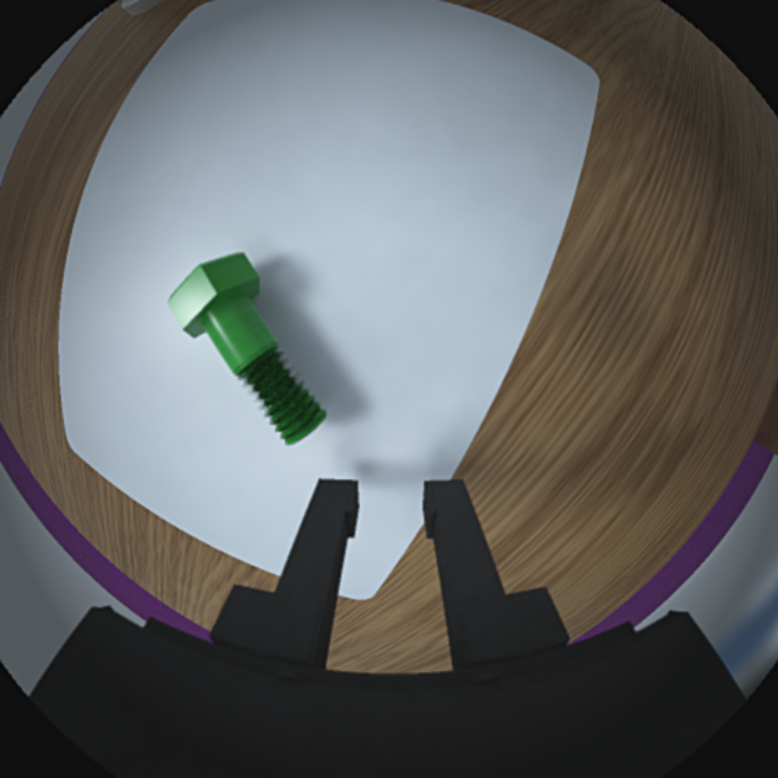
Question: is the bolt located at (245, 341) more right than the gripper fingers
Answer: No.

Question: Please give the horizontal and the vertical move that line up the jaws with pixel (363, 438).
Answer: Left by 1 cm, up by 2 cm.

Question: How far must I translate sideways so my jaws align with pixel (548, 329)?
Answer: Right by 6 cm.

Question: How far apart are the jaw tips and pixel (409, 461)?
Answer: About 2 cm.

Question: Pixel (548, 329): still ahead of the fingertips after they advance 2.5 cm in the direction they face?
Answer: No.

